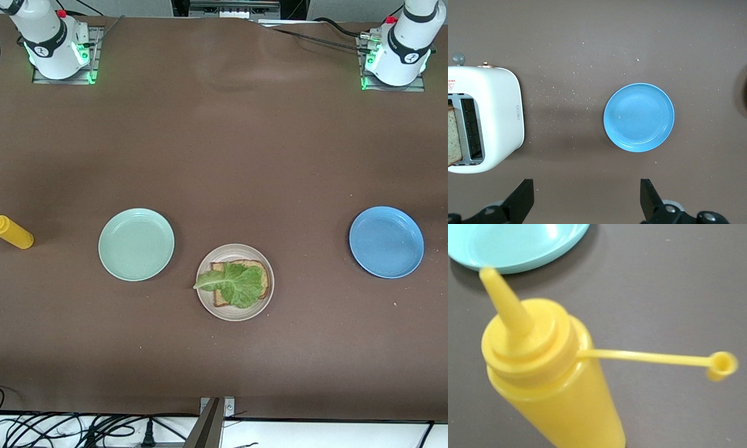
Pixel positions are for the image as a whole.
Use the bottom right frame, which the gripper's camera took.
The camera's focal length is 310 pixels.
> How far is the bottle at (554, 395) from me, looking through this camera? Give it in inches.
4.8 in
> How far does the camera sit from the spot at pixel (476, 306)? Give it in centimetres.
36.3 cm
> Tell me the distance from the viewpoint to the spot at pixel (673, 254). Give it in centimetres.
35.7 cm
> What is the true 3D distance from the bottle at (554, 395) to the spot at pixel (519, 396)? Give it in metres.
0.013 m
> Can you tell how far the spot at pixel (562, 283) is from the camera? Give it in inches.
14.2 in
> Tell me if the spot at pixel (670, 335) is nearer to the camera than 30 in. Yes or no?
Yes
